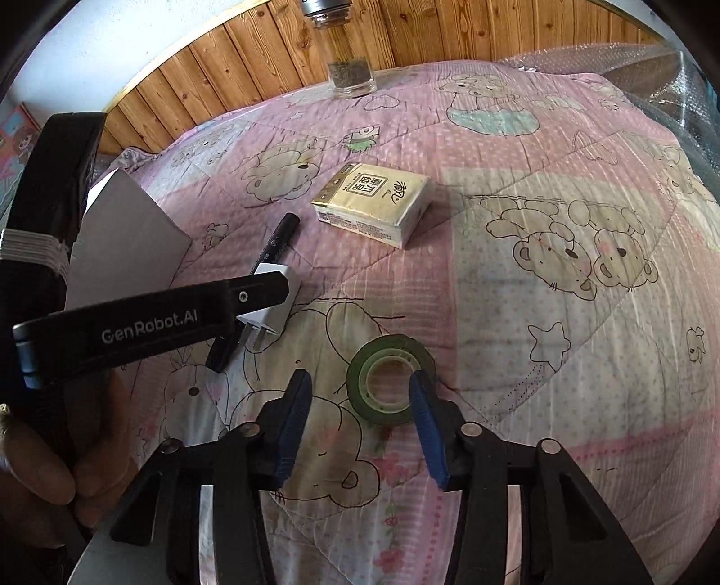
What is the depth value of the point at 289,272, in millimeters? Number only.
174
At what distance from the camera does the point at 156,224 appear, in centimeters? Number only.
20.3
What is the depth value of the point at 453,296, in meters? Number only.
0.155
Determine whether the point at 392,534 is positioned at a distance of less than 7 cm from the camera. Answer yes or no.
no
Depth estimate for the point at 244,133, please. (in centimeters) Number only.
35.4
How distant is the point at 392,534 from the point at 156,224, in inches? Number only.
11.9
